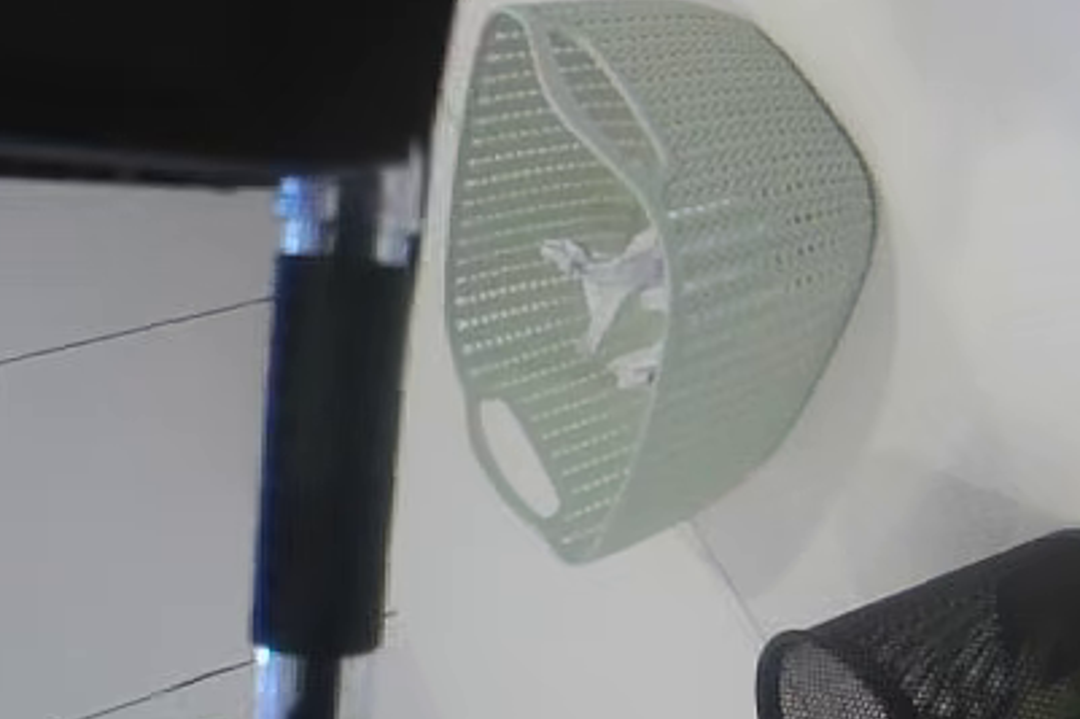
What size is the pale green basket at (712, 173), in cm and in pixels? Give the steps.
Physical size ≈ 19.8 cm
Edges: (648, 538), (671, 2)
Size in the image = √((671 - 648)² + (538 - 2)²) = 536 px
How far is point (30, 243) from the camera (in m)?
1.412
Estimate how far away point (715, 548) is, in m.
0.623
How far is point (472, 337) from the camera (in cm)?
60.8
